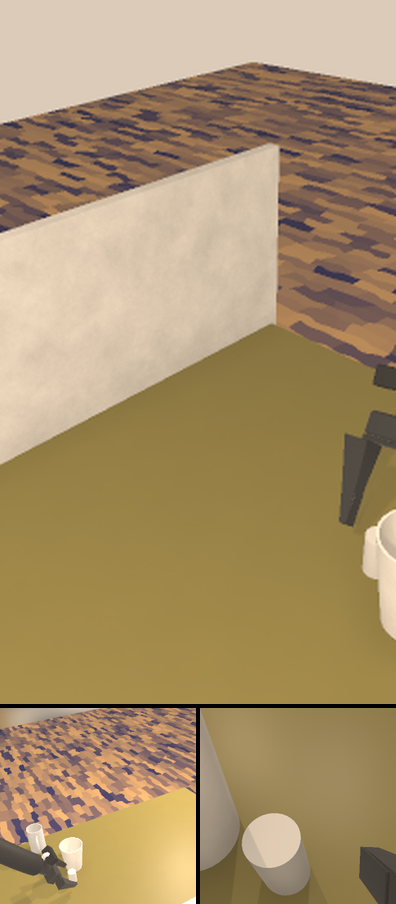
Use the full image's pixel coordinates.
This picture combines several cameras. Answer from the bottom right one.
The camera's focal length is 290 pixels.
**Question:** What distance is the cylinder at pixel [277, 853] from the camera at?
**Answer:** Depth: 5.7 inches.

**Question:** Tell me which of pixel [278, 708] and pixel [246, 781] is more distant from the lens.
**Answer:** Probably pixel [278, 708].

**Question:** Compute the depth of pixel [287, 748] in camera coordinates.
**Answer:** 9.8 inches.

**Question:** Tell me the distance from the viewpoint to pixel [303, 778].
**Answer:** Somewhere near 9.0 inches.

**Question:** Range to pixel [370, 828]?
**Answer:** It's 7.8 inches away.

